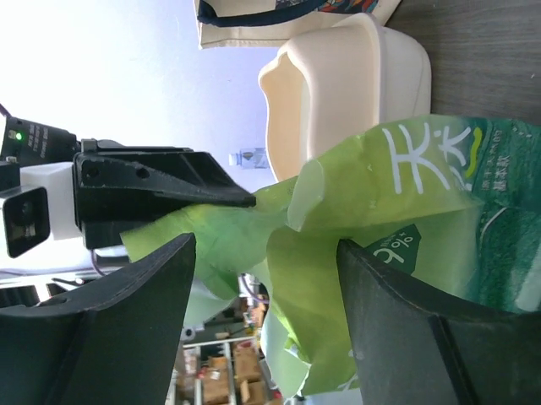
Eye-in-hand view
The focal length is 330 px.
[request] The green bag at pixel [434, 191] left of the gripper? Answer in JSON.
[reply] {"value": false}
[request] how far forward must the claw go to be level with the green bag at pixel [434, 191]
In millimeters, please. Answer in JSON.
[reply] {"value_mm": 16}
